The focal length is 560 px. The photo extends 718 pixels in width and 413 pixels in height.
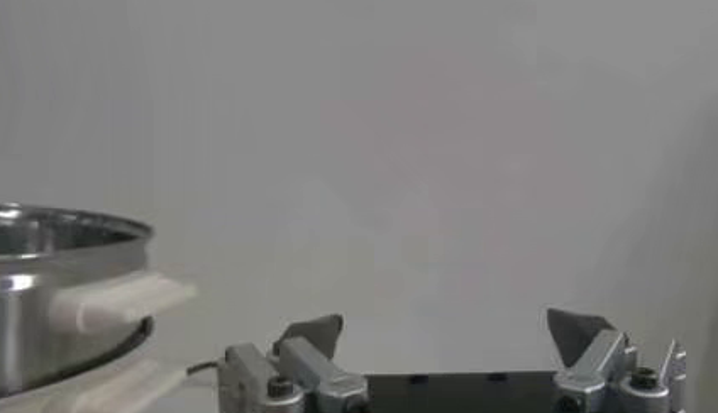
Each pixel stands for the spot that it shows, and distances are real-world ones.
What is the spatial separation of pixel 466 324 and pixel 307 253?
0.677ft

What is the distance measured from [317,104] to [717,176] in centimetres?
47.5

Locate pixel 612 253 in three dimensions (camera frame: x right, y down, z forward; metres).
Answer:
(0.298, 0.055, 0.624)

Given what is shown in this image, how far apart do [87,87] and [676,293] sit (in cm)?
73.8

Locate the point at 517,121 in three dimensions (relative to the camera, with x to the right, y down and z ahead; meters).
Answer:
(0.184, -0.099, 0.629)

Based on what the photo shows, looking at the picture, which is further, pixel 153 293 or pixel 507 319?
pixel 507 319

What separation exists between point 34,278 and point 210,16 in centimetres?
42.9

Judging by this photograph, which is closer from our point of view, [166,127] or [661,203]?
[661,203]

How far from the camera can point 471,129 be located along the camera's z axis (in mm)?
635

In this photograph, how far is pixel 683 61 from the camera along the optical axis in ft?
1.971

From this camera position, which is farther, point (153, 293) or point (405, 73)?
point (405, 73)

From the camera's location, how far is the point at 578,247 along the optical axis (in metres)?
0.629

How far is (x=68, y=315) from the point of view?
33.1 cm

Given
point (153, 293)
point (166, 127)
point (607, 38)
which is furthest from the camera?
point (166, 127)

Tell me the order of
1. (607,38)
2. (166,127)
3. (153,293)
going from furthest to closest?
(166,127)
(607,38)
(153,293)

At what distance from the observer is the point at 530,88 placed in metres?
0.625

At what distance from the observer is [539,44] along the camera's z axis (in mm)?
620

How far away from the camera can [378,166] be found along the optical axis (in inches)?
25.63

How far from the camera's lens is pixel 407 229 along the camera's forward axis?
0.651 m

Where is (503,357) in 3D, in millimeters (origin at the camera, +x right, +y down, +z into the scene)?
(175, 182, 655)

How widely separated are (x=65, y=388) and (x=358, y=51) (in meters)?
0.447

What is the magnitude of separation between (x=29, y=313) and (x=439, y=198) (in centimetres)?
42.3

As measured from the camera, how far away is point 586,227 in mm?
626
